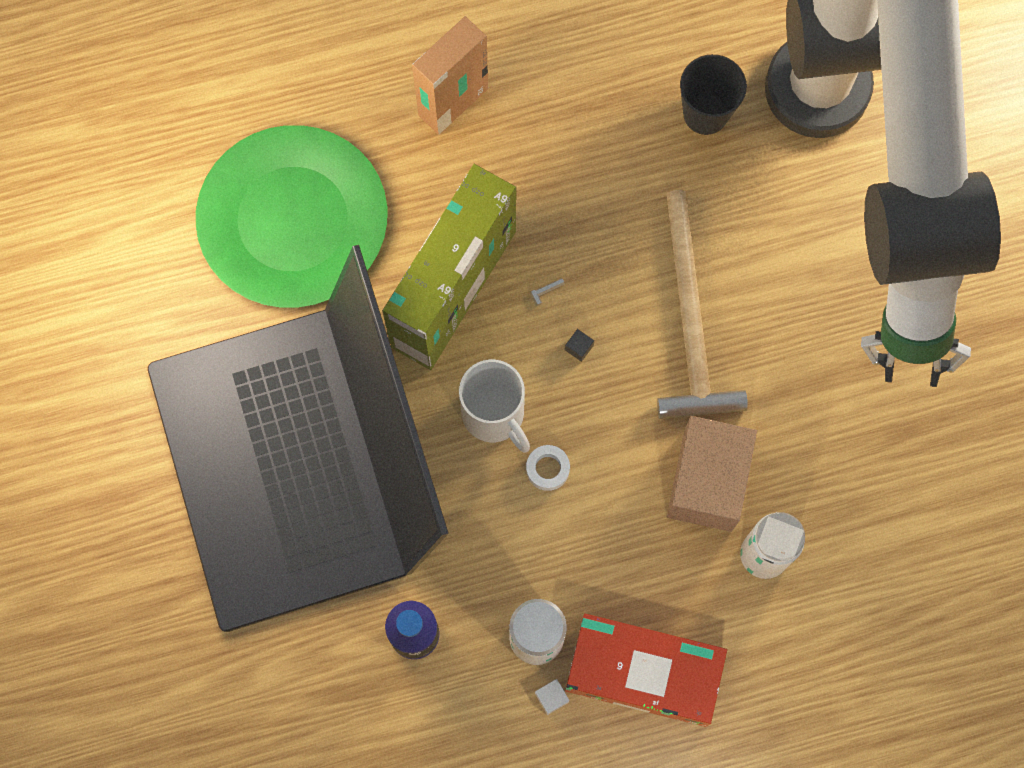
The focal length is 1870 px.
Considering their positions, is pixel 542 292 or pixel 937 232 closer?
pixel 937 232

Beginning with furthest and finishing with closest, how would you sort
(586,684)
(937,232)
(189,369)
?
(189,369)
(586,684)
(937,232)

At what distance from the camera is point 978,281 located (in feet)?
7.86

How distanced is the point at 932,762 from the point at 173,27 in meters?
1.35

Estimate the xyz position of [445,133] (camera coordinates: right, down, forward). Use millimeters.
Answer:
(-87, -326, 2441)

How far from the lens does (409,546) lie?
2240 millimetres

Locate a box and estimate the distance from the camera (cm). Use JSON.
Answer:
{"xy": [646, 670], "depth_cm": 221.5}

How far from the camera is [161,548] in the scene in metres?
2.31

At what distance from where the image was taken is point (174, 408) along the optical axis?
2.34 metres

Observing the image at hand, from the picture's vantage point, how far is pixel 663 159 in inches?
95.80

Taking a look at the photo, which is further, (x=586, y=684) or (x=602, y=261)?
(x=602, y=261)

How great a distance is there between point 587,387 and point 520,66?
44.2 centimetres

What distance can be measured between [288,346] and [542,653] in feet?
1.70

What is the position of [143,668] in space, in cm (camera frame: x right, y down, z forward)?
(-44.8, 34.6, 227.7)

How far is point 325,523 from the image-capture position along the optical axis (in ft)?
7.57

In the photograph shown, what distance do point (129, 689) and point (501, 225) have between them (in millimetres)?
722

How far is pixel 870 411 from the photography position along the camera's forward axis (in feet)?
7.72

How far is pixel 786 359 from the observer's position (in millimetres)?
2370
